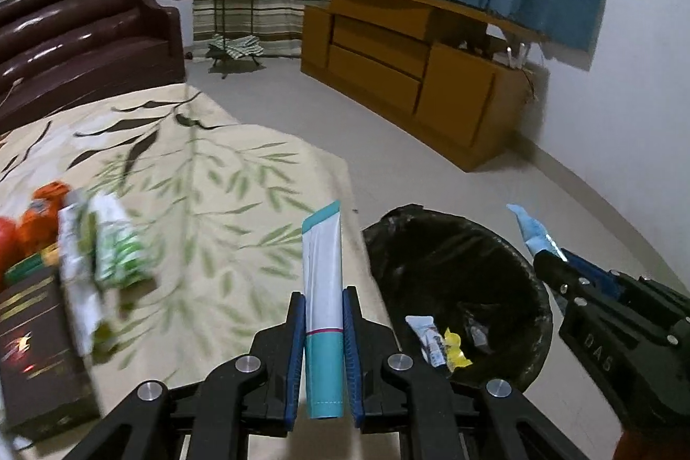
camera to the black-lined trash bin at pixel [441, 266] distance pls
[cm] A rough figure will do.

39cm

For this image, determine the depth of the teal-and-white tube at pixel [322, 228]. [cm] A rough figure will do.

14cm

